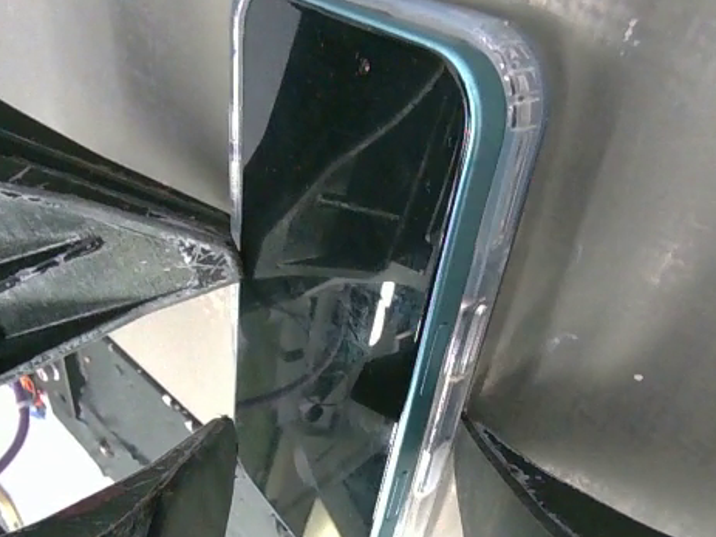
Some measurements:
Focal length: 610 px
Query: How far is the phone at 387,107 from the end effector fingertips? A rough figure will do.
Result: around 76 millimeters
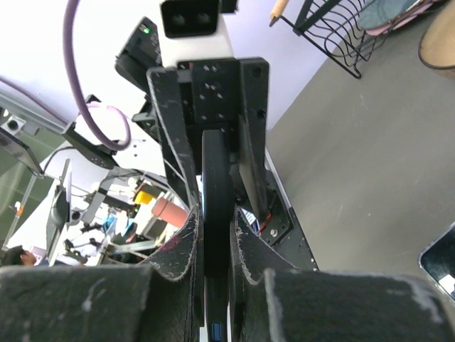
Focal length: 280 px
Query: How far is the beige bowl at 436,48 from the end effector fingertips? A rough figure will do.
Result: around 357 millimeters
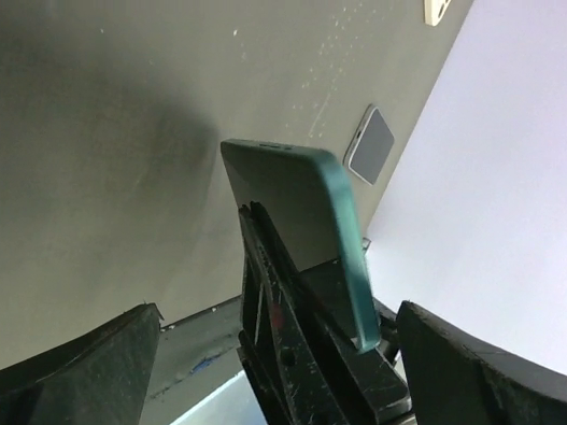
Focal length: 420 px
Query: How far is the phone at 371,144 from the end effector fingertips? A rough figure will do.
Result: around 396 millimeters
